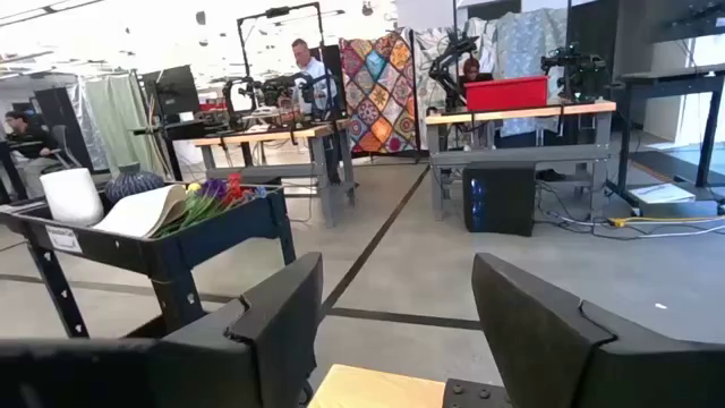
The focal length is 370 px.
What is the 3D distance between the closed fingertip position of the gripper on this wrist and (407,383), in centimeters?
26.6

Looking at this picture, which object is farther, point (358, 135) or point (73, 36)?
point (358, 135)

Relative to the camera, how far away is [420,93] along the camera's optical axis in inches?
183.25

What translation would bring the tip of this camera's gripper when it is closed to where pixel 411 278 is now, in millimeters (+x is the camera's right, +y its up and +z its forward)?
(258, -393, 2037)

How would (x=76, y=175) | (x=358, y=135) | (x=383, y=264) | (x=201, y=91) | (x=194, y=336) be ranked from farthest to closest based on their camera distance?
(x=358, y=135), (x=201, y=91), (x=383, y=264), (x=76, y=175), (x=194, y=336)

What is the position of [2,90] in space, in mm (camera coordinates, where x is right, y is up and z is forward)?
(-3825, 1239, 3833)

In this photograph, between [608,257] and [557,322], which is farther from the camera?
[608,257]

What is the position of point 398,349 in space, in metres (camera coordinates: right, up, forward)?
(0.141, -0.619, 1.594)

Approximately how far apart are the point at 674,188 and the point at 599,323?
338.3 centimetres

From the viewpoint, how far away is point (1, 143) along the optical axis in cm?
353.8

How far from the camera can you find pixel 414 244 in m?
2.57

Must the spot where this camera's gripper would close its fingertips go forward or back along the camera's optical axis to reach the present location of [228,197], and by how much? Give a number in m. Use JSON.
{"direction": "forward", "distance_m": 0.949}

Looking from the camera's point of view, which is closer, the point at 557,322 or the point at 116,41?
the point at 557,322

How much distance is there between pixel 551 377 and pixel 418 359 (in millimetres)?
1585

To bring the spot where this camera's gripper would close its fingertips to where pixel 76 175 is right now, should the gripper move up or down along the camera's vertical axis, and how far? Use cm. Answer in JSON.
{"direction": "up", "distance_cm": 12.0}

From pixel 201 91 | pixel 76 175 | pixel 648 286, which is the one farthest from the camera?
pixel 201 91

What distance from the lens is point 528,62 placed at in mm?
4392

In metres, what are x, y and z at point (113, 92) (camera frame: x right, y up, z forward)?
(-2.204, 1.008, 3.171)

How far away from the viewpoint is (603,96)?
2536 millimetres

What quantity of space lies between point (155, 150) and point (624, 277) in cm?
377.1

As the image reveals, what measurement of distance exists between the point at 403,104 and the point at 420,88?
300 millimetres

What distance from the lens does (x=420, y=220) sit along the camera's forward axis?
297.2 centimetres

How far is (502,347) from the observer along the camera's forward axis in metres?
0.09

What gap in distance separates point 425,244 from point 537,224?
0.83m

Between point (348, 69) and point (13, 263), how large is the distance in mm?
4082

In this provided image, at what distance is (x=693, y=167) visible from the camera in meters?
3.05

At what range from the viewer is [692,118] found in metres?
3.82
